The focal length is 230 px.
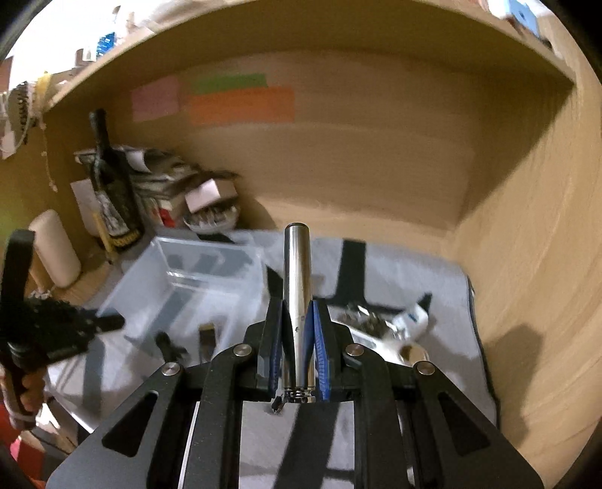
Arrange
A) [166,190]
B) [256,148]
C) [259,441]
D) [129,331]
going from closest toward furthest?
1. [259,441]
2. [129,331]
3. [166,190]
4. [256,148]

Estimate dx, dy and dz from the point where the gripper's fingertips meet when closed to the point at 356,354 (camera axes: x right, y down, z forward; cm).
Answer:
(2.1, 0.2, -5.2)

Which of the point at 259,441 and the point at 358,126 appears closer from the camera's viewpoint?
the point at 259,441

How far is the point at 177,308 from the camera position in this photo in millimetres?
286

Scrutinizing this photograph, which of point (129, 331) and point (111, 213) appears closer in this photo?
point (129, 331)

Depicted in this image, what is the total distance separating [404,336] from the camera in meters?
0.24

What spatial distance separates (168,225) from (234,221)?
130mm

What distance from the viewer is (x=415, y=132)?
300mm

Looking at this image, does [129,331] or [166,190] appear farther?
[166,190]

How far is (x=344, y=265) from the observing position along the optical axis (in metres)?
0.36

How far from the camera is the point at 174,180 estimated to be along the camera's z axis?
34.8cm

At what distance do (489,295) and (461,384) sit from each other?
0.417 ft

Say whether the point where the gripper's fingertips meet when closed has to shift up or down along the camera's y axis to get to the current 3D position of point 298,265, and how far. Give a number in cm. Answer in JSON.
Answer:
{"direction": "up", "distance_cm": 2.8}

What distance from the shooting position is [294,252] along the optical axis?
0.451 feet

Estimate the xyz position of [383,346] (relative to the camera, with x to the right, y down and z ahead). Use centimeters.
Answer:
(9.5, 10.3, 22.1)

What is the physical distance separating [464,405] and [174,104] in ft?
1.80

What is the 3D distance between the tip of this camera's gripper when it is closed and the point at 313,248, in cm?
26.6

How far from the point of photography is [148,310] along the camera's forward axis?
0.881 feet

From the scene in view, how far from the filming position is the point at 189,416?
59 mm

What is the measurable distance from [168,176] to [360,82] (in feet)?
1.15

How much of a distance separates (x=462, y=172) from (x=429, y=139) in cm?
8.6

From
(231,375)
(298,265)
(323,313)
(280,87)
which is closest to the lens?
(231,375)

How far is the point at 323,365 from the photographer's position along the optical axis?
7.7 cm

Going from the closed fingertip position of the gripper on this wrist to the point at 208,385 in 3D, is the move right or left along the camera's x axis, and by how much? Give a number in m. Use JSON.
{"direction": "left", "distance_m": 0.028}

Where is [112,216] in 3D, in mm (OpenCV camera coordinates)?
(-308, -57, 298)

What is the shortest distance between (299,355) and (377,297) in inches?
9.48

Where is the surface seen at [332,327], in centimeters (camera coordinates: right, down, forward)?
(1.6, 3.3, 9.5)
